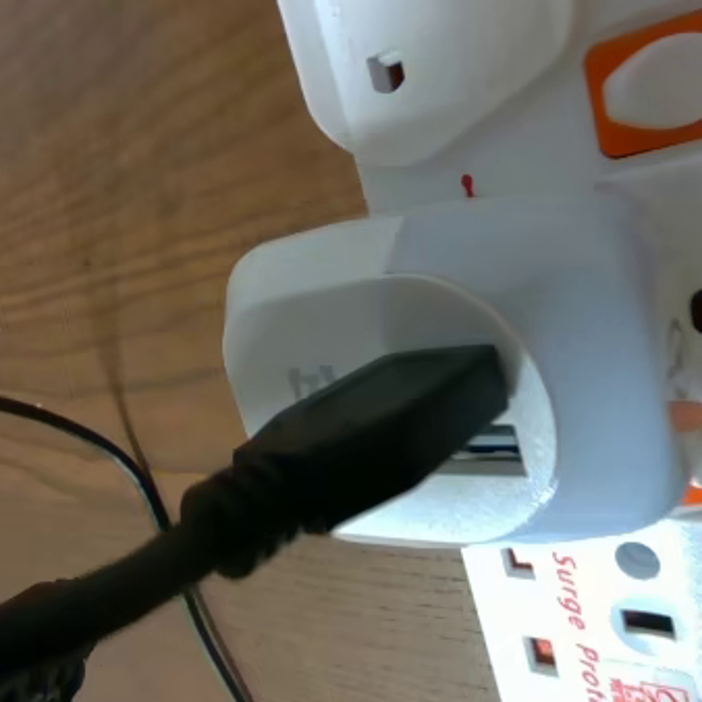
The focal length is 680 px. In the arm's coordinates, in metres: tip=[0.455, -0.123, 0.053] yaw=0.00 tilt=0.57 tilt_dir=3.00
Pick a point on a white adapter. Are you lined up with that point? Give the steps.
White adapter: at (522, 273)
Where the gripper would land: (549, 448)
Error right in the image ~ 0.015 m, ignoring height (the point only appears left of the landing spot because of the viewpoint)
Error up in the image ~ 0.050 m
Image right, in the arm's axes = (cos(yaw), sin(yaw)) = (cos(0.00), sin(0.00)) = (1.000, 0.000)
Image up, in the arm's axes = (-sin(yaw), cos(yaw)) = (0.000, 1.000)
Move = error right * image right + error up * image up = 0.015 * (1.000, 0.000) + 0.050 * (0.000, 1.000) = (0.015, 0.050) m
New position = tip + move = (0.455, -0.123) + (0.015, 0.050) = (0.470, -0.073) m
Distance to move = sqrt(0.015**2 + 0.050**2) = 0.052 m
Lined up (within 0.02 m)? 0.052 >= 0.02, so no
